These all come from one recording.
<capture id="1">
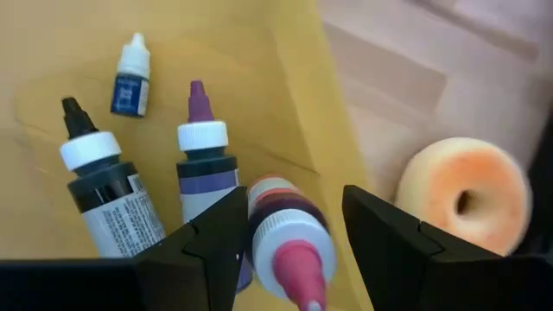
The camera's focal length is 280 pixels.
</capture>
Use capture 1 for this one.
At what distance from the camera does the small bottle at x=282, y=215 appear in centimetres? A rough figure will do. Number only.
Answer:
9
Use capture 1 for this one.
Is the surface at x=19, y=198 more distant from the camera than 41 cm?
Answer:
no
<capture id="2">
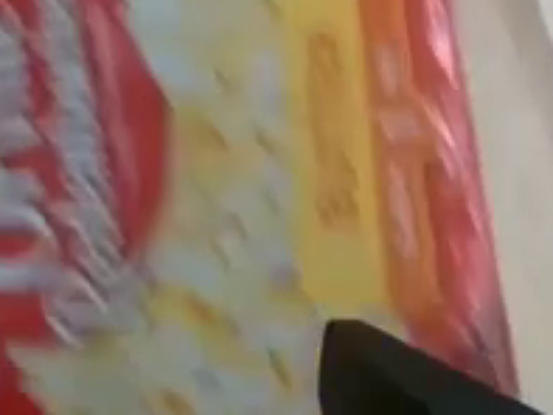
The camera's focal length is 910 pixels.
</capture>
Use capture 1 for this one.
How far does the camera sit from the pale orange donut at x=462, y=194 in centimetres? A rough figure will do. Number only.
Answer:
19
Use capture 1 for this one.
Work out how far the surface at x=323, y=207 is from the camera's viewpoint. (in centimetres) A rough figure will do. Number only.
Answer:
19
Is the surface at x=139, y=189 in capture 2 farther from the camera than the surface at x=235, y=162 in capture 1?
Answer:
no
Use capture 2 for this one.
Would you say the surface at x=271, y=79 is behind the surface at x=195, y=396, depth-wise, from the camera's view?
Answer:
yes
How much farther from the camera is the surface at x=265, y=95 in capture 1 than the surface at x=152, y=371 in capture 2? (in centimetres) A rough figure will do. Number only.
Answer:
6
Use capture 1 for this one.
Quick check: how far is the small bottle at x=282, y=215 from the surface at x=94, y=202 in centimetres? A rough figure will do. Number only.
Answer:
11
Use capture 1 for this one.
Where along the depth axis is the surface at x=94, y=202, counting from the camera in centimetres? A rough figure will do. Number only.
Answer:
15
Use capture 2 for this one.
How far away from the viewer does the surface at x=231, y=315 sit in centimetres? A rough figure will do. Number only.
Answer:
13
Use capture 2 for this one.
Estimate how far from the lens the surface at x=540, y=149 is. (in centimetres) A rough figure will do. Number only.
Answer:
17
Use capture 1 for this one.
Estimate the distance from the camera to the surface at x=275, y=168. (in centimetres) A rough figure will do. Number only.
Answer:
19
